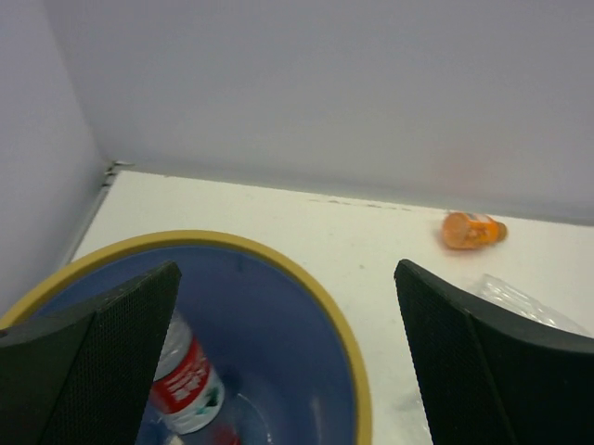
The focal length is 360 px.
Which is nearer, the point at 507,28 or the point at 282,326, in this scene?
the point at 282,326

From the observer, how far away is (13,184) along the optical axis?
1.588 feet

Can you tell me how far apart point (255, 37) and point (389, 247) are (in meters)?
0.407

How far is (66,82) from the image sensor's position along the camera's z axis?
0.571 meters

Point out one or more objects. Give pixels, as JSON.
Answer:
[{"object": "red-labelled clear bottle", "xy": [187, 384]}]

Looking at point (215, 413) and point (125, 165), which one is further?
point (125, 165)

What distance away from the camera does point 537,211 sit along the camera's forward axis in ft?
2.522

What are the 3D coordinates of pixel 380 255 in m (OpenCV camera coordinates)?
(0.138, 0.053, 0.642)

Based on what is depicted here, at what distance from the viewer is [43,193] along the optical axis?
0.544 m

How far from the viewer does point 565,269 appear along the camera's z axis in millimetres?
669

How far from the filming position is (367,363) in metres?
0.517

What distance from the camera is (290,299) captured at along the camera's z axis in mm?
302

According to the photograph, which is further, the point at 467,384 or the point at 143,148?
the point at 143,148

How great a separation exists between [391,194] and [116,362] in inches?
27.19

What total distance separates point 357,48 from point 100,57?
0.393 meters

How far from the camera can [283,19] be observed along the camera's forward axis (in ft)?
1.631

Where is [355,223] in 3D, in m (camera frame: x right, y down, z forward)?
(0.099, -0.003, 0.682)

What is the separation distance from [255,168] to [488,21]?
448mm
